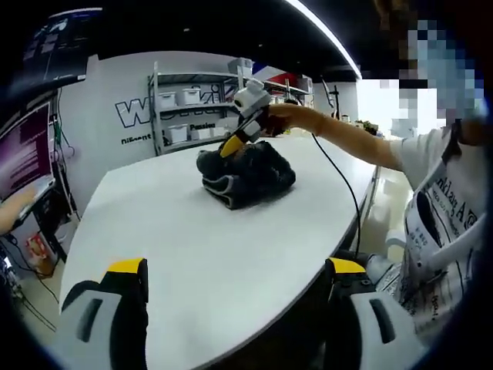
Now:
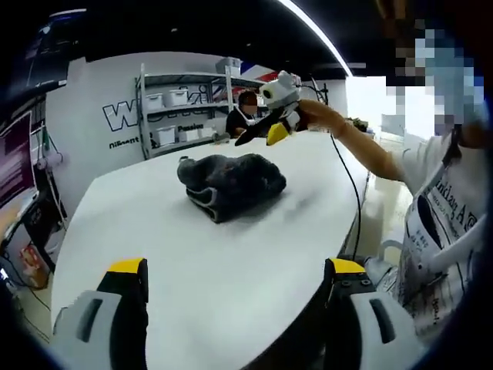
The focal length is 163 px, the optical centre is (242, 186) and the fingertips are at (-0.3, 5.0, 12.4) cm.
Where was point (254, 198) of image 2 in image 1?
[266, 189]
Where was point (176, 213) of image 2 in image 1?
[191, 202]
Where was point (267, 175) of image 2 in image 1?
[279, 167]
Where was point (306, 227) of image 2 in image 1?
[313, 216]
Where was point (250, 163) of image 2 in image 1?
[262, 151]
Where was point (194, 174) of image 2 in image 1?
[212, 163]
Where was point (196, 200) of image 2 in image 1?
[211, 189]
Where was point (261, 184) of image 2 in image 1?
[273, 175]
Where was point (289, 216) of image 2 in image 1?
[298, 206]
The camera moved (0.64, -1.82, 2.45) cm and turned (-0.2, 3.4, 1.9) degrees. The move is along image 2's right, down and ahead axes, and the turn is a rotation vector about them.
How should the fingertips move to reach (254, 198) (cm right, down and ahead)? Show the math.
In image 1: (266, 189)
Lens distortion: small
With the camera's turn undone = (266, 189) rotated by (0.2, -3.4, -1.9) degrees = (256, 188)
Disparity in y = 188 − 198 = -10 px
Pixels from centre = 188 − 186 = 2 px
Depth = (focal length × move down − pixels from centre × move ahead) ÷ disparity = (163 × (-1.82) − 2 × 2.45) ÷ (-10) = (-296.66 − 4.9) ÷ (-10) = -301.56 ÷ (-10) = 30.2 cm
Right of the camera = (x − centre x) × depth ÷ focal length = (254 − 242) × 30.2 ÷ 163 = 2.2 cm
Down from the camera = (y − centre y) × depth ÷ focal length = (198 − 186) × 30.2 ÷ 163 = 2.2 cm
Offset = (right, down, depth) − fingertips = (2.2, 2.2, 30.2) − (-0.3, 5.0, 12.4) = (2.5, -2.8, 17.8) cm
Between the fingers? no
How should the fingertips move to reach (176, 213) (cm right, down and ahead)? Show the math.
In image 1: (191, 202)
Lens distortion: small
With the camera's turn undone = (191, 202) rotated by (0.2, -3.4, -1.9) degrees = (181, 204)
Disparity in y = 204 − 213 = -9 px, too small to triangulate
Estimated depth ≈ 31.5 cm
Right of the camera ≈ -13.6 cm
Down from the camera ≈ 5.5 cm
Offset = (right, down, depth) − fingertips = (-13.6, 5.5, 31.5) − (-0.3, 5.0, 12.4) = (-13.3, 0.5, 19.1) cm
Between the fingers? no
